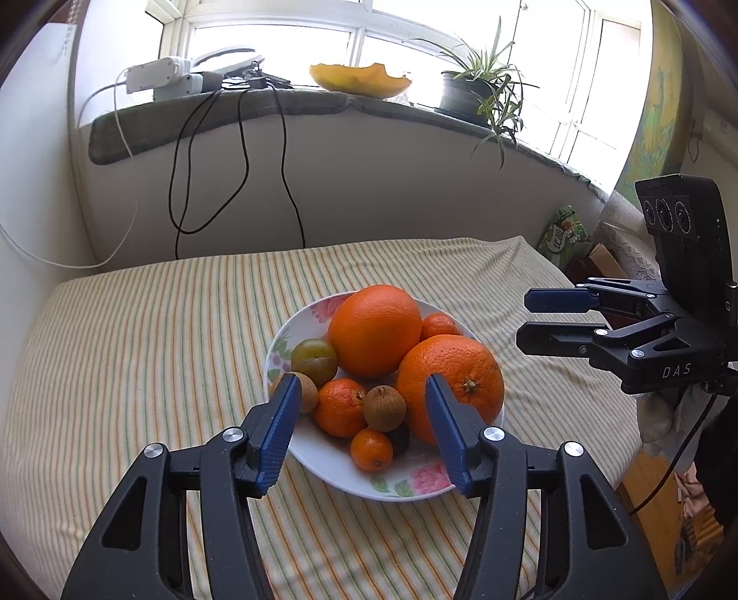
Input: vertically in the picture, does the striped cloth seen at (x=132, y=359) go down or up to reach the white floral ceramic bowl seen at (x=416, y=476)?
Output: down
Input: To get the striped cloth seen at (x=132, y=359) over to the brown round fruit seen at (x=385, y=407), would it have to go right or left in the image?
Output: right
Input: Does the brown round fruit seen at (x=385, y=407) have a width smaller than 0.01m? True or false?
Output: false
